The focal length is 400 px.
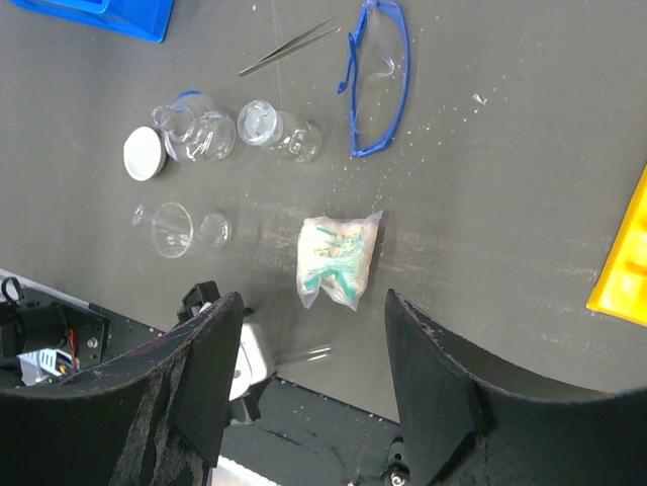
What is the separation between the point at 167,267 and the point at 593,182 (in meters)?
0.465

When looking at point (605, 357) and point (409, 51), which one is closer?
point (605, 357)

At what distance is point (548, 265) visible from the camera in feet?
1.077

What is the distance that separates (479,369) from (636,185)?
315 millimetres

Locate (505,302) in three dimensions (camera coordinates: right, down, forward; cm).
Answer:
(15.9, 4.8, 34.2)

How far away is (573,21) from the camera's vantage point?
0.318 m

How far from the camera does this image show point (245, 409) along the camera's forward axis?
1.027ft

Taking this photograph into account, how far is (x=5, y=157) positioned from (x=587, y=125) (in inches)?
32.17

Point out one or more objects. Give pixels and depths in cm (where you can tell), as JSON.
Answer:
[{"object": "beaker", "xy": [278, 130]}, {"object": "white dome", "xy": [144, 152], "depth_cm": 49.4}, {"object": "teal-and-white packet", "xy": [339, 258], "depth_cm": 36.5}]

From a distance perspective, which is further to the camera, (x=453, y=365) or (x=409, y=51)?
(x=409, y=51)

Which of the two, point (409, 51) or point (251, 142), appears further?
point (409, 51)

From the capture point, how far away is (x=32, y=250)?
626 mm

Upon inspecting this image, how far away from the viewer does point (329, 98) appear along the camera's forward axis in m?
0.408

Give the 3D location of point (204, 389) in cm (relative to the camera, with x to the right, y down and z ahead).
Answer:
(-2.9, 3.5, 9.8)

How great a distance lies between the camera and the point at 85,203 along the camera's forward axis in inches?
22.45

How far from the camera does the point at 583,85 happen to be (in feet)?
1.035

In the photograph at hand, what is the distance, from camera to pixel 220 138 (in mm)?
433

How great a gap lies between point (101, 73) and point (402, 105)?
1.438 feet
